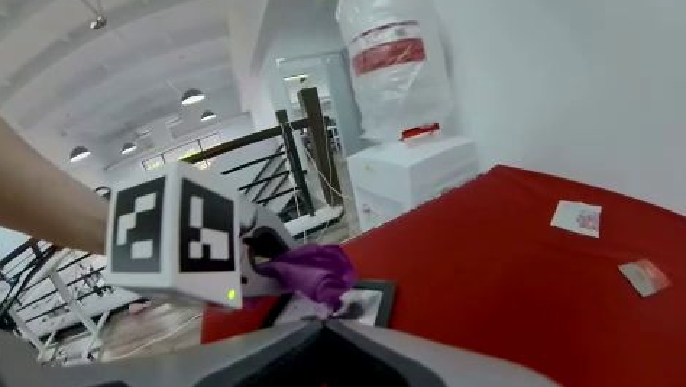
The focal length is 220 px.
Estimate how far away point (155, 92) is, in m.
3.855
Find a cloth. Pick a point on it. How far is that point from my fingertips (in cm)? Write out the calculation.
Where the fingertips would meet: pixel (306, 315), depth: about 10.7 cm
Cloth: pixel (320, 271), depth: about 21.5 cm
Ahead = object depth - fingertip depth = 21.5 - 10.7 = 10.8 cm
Right of the fingertips: about 0.8 cm
Down from the fingertips: about 0.6 cm
Straight-line distance = sqrt(ahead^2 + right^2 + down^2) = sqrt(10.8^2 + 0.8^2 + 0.6^2) = 10.8 cm
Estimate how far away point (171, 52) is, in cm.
334.5
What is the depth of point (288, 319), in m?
0.260
